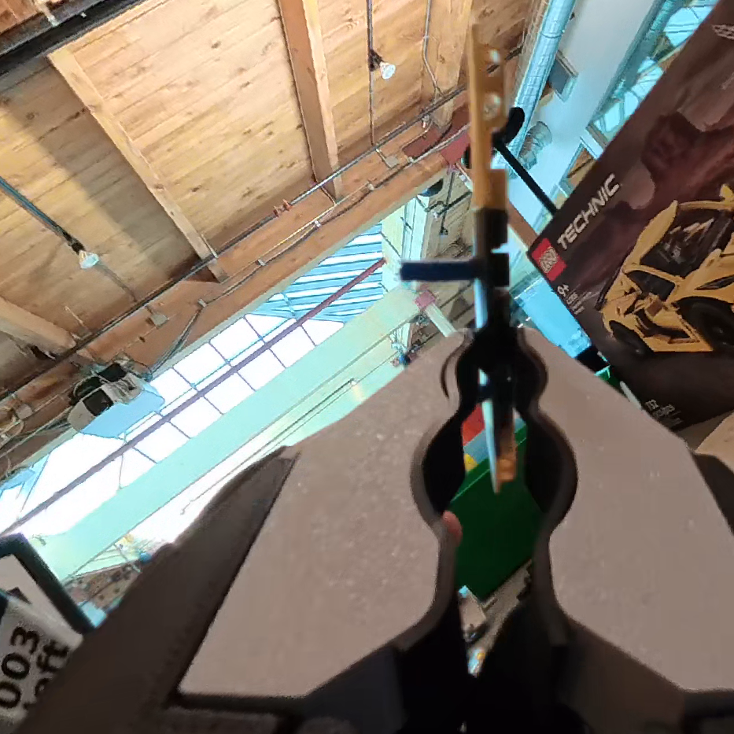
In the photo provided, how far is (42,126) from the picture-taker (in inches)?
149.16

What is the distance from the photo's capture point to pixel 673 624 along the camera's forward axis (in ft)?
0.21

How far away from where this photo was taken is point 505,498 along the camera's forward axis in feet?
2.12

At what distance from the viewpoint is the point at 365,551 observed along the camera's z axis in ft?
0.26

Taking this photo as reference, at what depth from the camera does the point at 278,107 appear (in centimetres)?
481.9

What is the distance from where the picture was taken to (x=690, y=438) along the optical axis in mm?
576

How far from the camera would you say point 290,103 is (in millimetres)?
4891

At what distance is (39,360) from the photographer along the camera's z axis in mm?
5573
